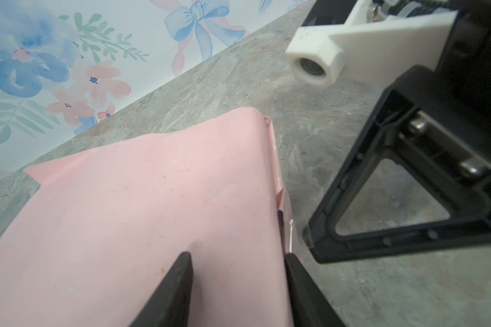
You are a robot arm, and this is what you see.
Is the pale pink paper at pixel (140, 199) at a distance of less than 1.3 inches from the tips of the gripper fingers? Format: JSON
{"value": false}

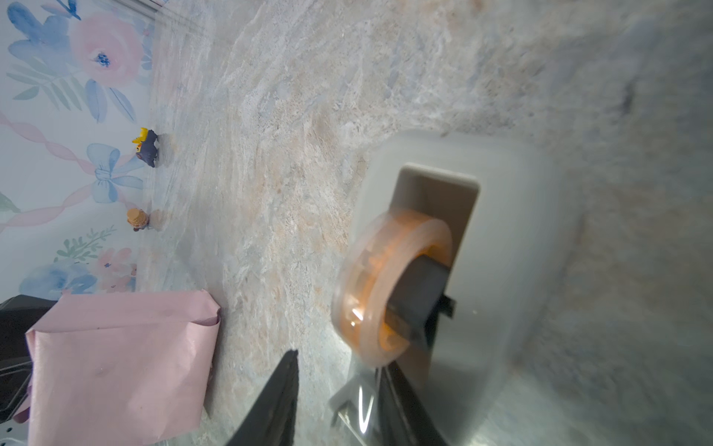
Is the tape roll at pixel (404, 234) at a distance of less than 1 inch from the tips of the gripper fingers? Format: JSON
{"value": false}

